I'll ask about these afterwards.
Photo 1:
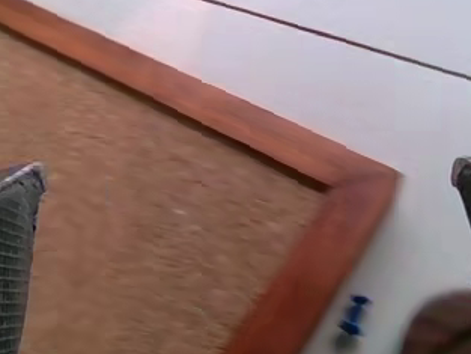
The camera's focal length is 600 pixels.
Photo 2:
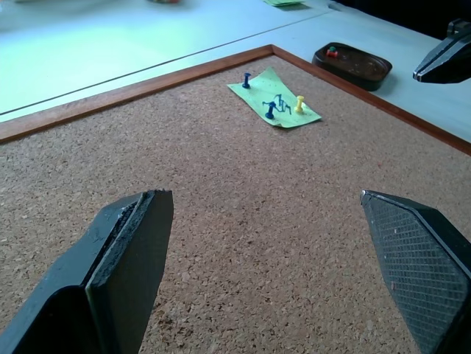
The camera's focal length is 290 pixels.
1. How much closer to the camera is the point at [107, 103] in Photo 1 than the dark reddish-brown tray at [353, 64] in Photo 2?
0.107 metres
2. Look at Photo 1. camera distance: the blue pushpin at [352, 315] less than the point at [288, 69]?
yes
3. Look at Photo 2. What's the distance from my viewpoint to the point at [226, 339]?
0.121 metres
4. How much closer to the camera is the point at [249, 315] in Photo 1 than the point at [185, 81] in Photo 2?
0.082 metres
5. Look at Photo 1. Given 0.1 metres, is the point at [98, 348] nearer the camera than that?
no
